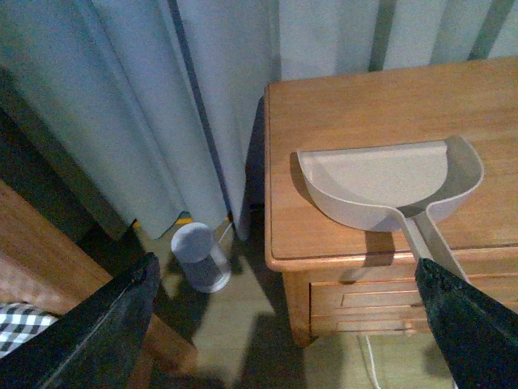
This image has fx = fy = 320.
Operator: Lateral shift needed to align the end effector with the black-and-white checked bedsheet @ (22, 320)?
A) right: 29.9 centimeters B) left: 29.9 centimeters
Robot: B
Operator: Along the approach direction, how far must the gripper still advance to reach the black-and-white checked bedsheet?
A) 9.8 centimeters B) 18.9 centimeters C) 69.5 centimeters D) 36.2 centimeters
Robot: B
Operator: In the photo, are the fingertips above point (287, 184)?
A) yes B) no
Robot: B
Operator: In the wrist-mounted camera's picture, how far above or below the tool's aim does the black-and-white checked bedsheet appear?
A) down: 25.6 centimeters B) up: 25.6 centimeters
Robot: A
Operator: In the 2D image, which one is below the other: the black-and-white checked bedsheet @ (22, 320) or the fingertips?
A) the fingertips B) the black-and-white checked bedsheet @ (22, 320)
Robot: B
